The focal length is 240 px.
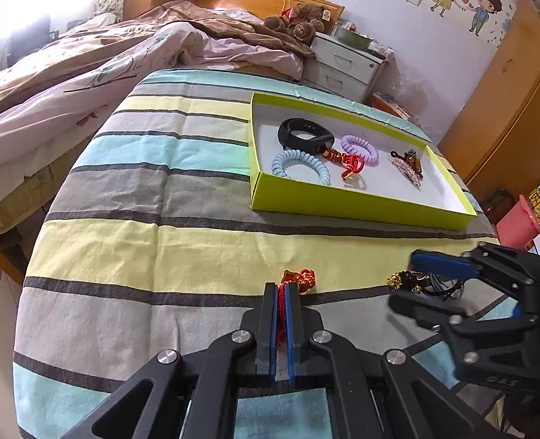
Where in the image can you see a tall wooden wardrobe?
(525, 99)

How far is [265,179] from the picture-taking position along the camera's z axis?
0.152 metres

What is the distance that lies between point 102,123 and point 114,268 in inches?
21.68

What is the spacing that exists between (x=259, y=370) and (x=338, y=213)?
0.465 feet

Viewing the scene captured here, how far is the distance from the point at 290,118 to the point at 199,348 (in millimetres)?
254

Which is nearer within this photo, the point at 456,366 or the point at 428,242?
the point at 456,366

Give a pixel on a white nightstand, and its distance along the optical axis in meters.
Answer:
[344,69], 1.058 meters

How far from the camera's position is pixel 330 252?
16.7 cm

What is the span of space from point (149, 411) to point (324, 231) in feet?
0.529

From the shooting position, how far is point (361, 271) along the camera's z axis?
0.538 feet

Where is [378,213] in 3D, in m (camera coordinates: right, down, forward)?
(0.092, -0.006, 0.188)

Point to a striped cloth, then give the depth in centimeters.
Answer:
(162,204), 15.2 centimeters

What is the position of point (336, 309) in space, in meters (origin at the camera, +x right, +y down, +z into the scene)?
(0.042, 0.057, 0.140)

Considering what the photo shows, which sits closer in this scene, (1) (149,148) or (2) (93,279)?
(2) (93,279)

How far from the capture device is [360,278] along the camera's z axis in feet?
0.523

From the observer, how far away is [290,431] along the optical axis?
0.280 ft

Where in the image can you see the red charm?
(299, 280)

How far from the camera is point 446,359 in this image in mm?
126

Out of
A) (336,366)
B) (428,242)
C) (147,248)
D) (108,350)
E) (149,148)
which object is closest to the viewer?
(336,366)

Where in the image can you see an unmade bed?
(91, 72)

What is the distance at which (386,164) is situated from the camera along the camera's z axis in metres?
0.276

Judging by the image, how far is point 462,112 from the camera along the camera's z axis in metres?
1.090
